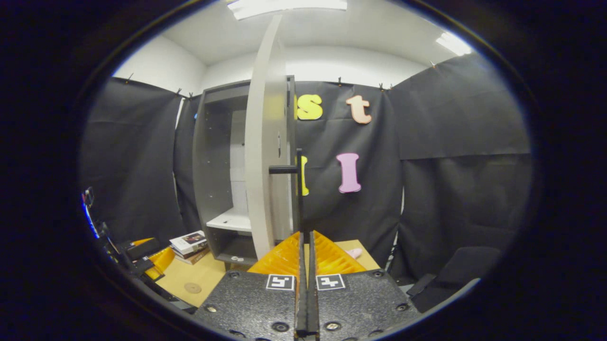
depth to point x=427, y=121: 685 mm
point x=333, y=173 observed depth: 1069 mm
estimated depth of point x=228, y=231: 698 mm
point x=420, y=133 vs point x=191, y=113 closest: Point x=420, y=133
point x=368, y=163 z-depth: 1058 mm
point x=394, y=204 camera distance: 1054 mm
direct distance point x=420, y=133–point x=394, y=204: 658 mm
